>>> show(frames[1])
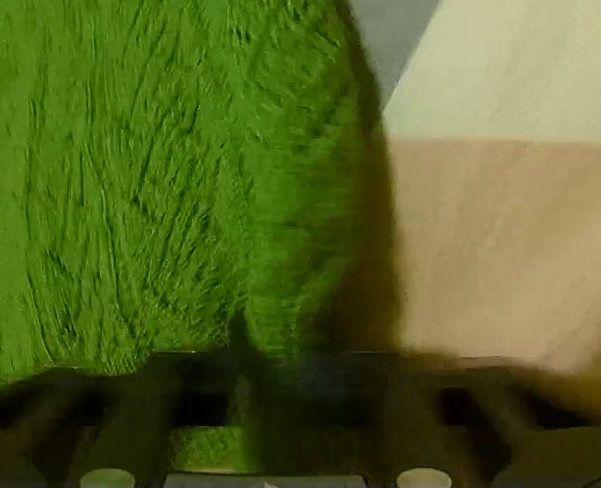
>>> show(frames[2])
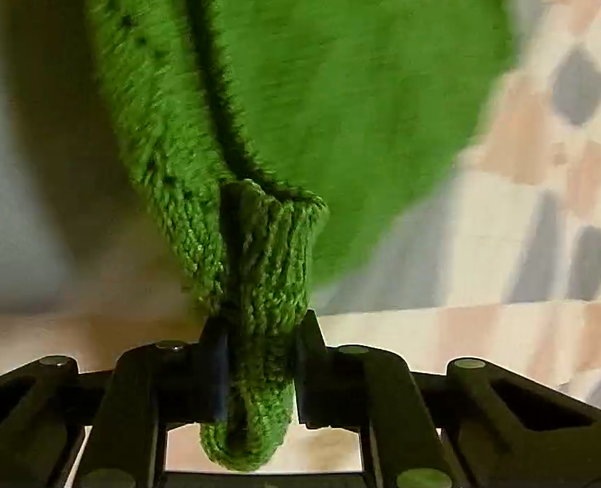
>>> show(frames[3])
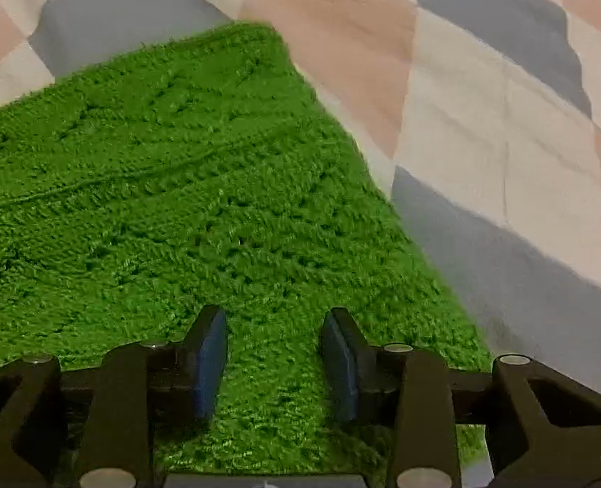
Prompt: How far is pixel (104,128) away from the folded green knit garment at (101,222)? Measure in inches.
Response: Approximately 1.9 inches.

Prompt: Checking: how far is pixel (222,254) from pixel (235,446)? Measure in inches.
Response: Approximately 2.5 inches.

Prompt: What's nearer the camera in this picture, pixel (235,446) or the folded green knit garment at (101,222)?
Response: Pixel (235,446).

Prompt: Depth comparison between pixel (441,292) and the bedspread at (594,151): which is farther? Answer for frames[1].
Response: Pixel (441,292).

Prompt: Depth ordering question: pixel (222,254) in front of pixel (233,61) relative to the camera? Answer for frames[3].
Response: Yes.

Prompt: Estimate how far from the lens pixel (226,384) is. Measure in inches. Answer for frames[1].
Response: Approximately 3.8 inches.

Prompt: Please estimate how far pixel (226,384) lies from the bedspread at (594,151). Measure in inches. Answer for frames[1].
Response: Approximately 3.7 inches.

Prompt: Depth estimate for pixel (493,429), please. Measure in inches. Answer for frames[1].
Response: Approximately 2.9 inches.

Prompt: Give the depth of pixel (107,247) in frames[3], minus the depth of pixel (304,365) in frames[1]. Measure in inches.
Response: 2.7 inches.

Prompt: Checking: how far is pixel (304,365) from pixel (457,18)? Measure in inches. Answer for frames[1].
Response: Approximately 3.9 inches.

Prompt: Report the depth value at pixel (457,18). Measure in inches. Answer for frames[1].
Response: Approximately 5.3 inches.

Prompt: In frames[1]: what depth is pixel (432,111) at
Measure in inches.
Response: Approximately 5.5 inches.

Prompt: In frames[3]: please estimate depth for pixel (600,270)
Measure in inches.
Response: Approximately 8.9 inches.

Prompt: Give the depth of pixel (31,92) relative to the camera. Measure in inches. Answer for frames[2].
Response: Approximately 6.0 inches.

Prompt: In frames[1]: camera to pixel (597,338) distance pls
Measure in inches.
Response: Approximately 4.3 inches.

